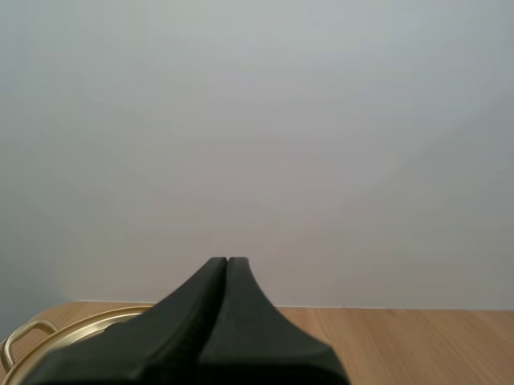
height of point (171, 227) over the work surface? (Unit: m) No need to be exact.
0.13 m.
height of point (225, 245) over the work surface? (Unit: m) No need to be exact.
0.10 m.
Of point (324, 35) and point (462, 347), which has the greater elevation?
Point (324, 35).
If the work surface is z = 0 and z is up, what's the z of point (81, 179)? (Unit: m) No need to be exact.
0.20 m.
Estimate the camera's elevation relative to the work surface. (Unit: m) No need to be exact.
0.28 m.
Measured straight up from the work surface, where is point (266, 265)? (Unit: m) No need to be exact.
0.07 m.
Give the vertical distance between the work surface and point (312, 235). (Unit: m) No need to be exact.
0.12 m.
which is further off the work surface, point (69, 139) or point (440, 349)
Point (69, 139).
